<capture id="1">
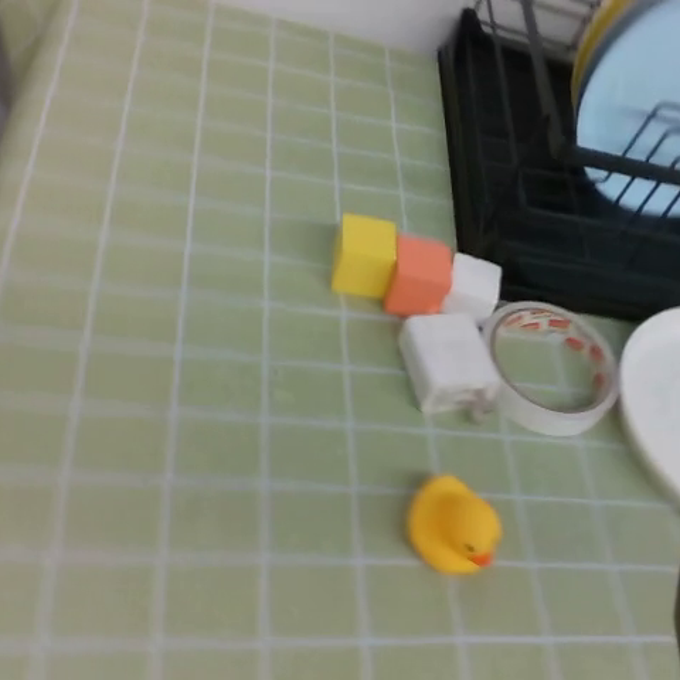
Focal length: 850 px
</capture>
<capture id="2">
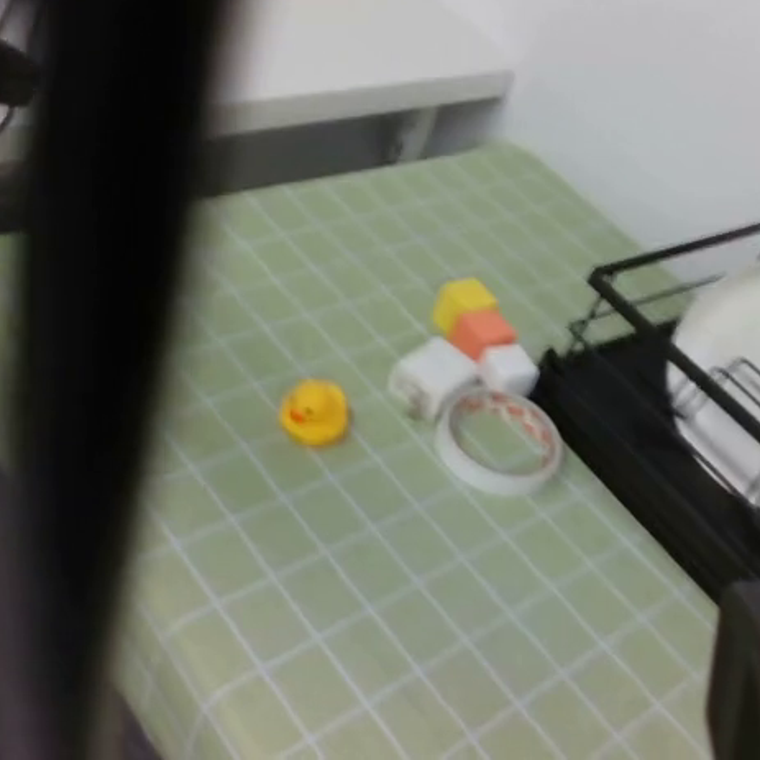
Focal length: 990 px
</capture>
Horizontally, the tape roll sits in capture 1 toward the right.
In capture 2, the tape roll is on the right.
